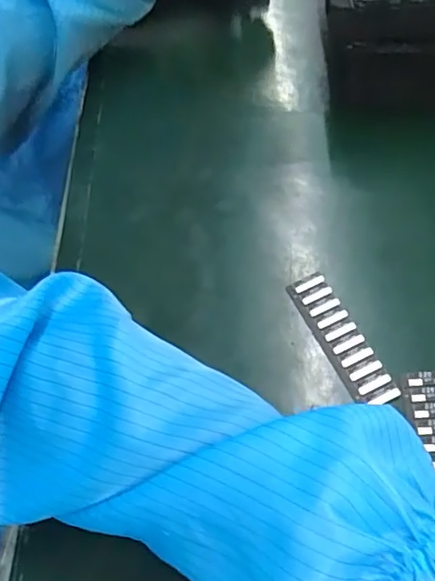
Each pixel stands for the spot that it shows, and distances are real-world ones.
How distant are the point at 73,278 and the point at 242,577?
0.544 feet

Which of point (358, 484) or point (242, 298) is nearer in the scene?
point (358, 484)

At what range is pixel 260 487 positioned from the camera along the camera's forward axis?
189 mm

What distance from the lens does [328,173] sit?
0.405m

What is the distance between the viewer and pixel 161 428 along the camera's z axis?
220 millimetres

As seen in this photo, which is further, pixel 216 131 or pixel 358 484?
pixel 216 131

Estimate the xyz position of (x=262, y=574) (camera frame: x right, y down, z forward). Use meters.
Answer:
(0.015, 0.099, 0.179)

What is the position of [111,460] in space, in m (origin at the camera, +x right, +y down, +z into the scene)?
(-0.043, 0.070, 0.222)

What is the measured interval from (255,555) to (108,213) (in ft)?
0.940

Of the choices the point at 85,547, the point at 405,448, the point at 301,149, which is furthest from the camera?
the point at 301,149

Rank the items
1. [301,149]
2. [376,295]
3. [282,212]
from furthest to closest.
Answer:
[301,149] → [282,212] → [376,295]

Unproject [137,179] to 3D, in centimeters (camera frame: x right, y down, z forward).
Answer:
(-5.6, -7.8, 42.5)

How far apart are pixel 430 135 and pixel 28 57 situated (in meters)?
0.303

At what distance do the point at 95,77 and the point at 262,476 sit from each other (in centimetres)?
40.5

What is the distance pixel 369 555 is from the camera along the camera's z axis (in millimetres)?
169

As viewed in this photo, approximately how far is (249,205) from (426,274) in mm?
131

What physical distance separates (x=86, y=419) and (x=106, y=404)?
12mm

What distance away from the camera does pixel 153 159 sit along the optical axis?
0.436 meters

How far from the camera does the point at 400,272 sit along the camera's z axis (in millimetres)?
346

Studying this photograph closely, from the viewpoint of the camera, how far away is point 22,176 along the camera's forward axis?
65.1 cm

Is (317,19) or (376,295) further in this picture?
(317,19)

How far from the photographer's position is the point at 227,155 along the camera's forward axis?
1.436ft

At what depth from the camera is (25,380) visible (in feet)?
0.813
